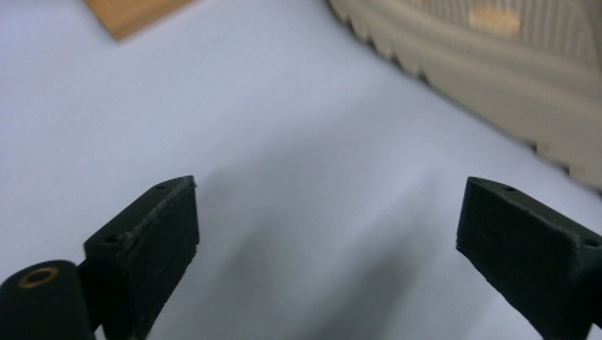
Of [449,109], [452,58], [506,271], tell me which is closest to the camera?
[506,271]

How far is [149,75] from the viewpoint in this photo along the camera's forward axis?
0.510ft

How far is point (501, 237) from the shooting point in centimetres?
8.0

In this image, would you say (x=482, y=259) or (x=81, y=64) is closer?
(x=482, y=259)

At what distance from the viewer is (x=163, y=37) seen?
0.164 m

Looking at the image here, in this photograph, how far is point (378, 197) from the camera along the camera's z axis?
13.8 cm

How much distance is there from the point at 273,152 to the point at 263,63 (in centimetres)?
5.2

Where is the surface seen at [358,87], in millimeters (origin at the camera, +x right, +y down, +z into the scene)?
(30, -43, 159)

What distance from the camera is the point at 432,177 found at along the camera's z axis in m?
0.142

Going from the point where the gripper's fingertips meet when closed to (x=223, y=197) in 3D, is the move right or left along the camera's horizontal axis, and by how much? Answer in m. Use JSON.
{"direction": "left", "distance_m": 0.044}

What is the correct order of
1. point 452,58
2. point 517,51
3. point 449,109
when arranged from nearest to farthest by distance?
point 517,51 < point 452,58 < point 449,109

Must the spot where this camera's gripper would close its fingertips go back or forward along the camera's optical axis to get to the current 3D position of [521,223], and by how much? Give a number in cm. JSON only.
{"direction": "back", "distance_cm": 3.9}

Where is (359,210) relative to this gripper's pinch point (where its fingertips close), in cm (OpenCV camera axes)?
(1.6, 1.0, 2.2)

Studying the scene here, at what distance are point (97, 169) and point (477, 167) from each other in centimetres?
17.5

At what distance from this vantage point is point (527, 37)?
0.110 m

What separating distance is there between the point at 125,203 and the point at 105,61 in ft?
0.256

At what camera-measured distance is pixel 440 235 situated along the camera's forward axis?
5.21 inches

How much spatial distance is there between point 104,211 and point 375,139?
0.411 ft

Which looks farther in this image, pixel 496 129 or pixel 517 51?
pixel 496 129

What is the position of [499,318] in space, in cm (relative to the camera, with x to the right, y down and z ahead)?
(7.8, 5.8, 12.0)

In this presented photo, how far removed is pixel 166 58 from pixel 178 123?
39mm

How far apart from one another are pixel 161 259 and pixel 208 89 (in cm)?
10.3

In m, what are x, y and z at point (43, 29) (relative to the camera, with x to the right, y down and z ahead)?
(-0.137, -0.075, 0.163)

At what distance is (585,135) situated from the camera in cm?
12.2

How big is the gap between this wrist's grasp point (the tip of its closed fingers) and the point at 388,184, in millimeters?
40

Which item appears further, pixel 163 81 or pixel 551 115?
pixel 163 81

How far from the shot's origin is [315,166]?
14.2cm
